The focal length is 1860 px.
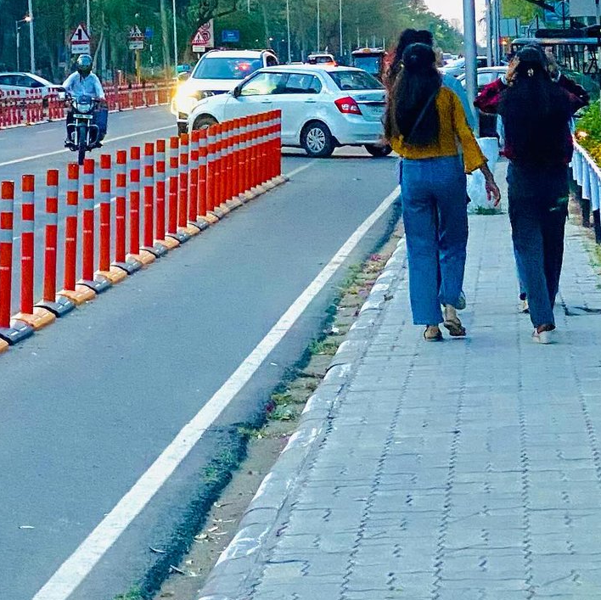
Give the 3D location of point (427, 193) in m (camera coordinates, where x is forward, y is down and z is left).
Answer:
(11.29, -0.64, -0.77)

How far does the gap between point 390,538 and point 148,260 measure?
32.7 feet

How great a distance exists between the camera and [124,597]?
6528 millimetres

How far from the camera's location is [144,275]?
51.6 ft

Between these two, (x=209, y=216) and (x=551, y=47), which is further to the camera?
(x=551, y=47)

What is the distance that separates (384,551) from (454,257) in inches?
197

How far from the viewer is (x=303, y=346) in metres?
12.2

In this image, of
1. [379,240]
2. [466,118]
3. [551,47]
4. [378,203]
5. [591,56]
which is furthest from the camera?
[591,56]

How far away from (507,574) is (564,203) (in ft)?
18.6

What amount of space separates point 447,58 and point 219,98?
31264 millimetres

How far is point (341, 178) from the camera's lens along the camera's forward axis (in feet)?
91.4

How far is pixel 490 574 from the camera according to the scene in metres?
6.20

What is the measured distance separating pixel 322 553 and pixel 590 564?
95cm

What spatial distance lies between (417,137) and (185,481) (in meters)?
3.60

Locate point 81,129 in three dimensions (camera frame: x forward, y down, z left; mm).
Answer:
(30105, -2761, 3538)

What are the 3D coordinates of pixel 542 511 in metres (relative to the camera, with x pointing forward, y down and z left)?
(7.06, 0.80, -0.91)

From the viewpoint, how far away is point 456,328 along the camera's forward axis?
11.6 metres

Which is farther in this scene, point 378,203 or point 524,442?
point 378,203

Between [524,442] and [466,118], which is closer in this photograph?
[524,442]

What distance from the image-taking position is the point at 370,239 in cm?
1921

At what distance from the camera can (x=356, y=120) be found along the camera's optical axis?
107ft

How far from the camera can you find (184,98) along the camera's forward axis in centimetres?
3750

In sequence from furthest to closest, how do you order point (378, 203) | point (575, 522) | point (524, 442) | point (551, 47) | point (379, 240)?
point (551, 47) > point (378, 203) > point (379, 240) > point (524, 442) > point (575, 522)
